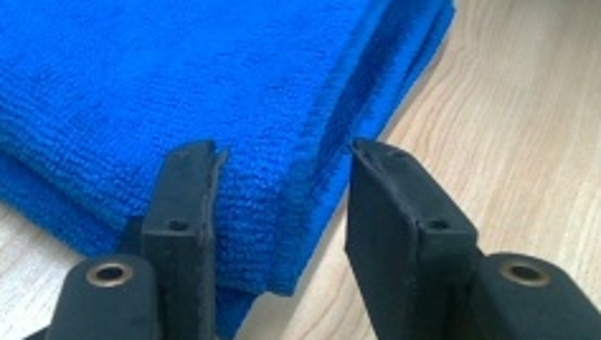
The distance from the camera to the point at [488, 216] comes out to 6.8 inches.
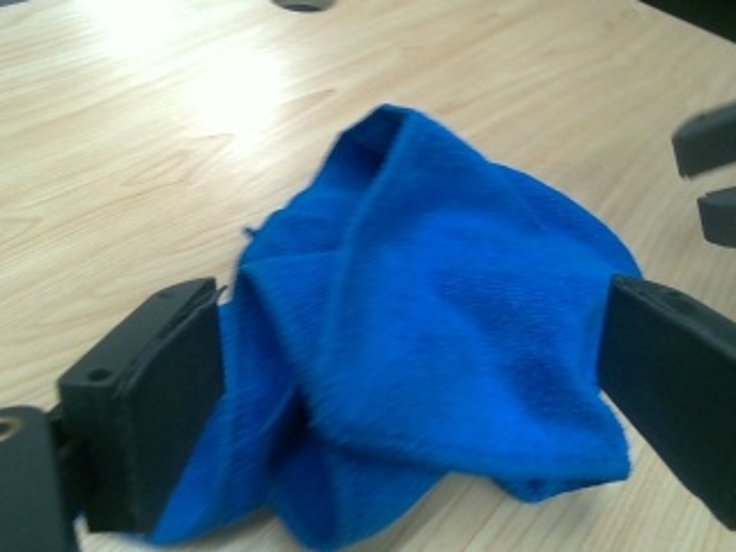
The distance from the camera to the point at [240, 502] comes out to 5.5 inches.
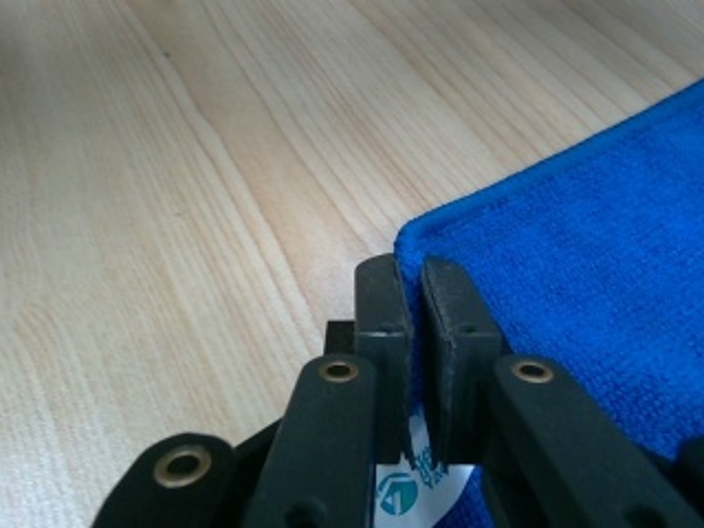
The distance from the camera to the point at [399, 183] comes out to 5.4 inches.
